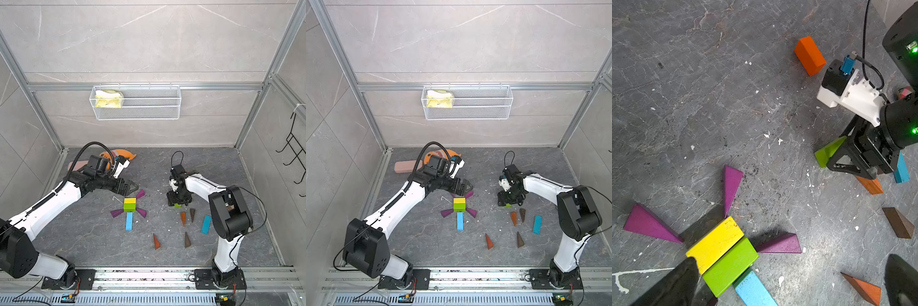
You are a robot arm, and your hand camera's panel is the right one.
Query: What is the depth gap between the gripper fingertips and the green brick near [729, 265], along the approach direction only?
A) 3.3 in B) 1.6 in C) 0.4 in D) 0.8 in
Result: A)
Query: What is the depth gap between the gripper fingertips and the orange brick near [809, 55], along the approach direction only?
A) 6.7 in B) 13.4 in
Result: B)
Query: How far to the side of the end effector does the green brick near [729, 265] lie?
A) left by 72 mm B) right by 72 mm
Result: A)
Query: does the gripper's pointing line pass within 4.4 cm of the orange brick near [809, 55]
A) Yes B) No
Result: B)
